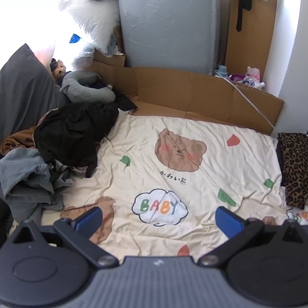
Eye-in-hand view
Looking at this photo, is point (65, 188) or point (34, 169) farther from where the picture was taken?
point (65, 188)
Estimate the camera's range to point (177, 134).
705 mm
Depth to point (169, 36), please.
638 mm
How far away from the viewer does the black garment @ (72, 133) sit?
568 mm
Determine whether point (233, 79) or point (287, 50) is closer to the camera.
point (287, 50)
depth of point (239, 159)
611 mm
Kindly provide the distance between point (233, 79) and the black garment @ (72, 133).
694 mm
